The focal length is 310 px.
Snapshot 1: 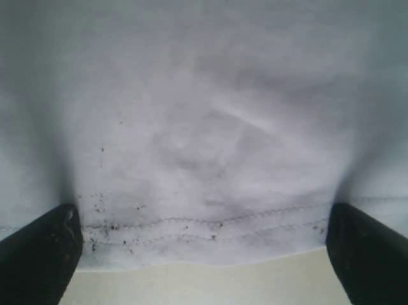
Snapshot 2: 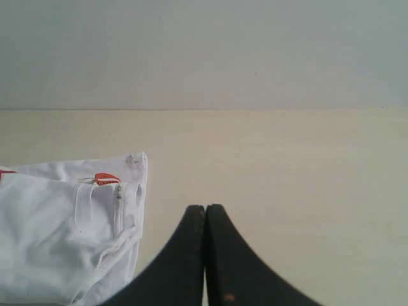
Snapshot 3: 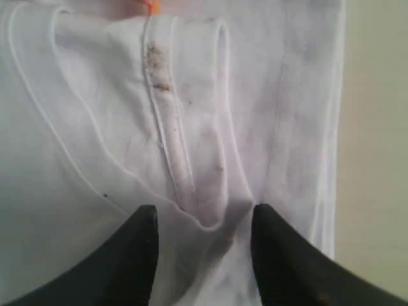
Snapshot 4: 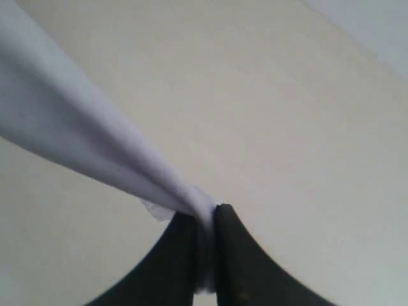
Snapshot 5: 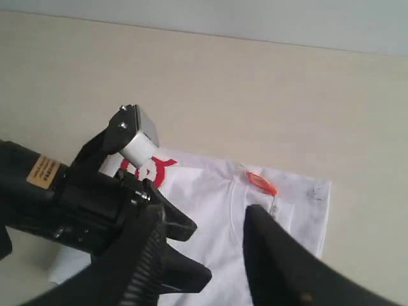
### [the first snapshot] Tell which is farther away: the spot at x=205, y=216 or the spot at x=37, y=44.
the spot at x=205, y=216

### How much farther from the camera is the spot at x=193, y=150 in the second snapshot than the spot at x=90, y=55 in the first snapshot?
441mm

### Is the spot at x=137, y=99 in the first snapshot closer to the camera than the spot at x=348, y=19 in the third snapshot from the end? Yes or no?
yes

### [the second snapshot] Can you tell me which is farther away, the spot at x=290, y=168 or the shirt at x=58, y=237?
the spot at x=290, y=168

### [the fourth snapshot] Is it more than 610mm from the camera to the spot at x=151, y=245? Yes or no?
no

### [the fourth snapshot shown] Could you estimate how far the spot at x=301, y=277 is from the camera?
406mm

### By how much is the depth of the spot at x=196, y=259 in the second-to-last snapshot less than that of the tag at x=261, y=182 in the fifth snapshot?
388mm

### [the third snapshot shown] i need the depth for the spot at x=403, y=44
130mm

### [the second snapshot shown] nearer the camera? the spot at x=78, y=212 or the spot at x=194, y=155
the spot at x=78, y=212

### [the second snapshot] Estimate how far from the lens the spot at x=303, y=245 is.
364mm

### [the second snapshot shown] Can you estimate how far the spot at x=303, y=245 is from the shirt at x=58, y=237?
281mm

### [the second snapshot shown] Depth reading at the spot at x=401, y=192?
445mm

